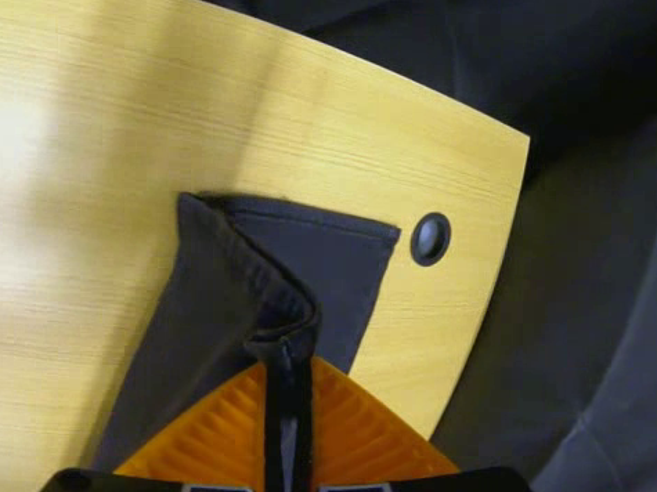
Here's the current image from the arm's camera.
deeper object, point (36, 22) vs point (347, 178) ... point (347, 178)
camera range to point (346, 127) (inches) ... 13.7
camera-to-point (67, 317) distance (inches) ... 10.9
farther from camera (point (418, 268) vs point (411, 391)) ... point (411, 391)
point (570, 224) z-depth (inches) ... 16.8
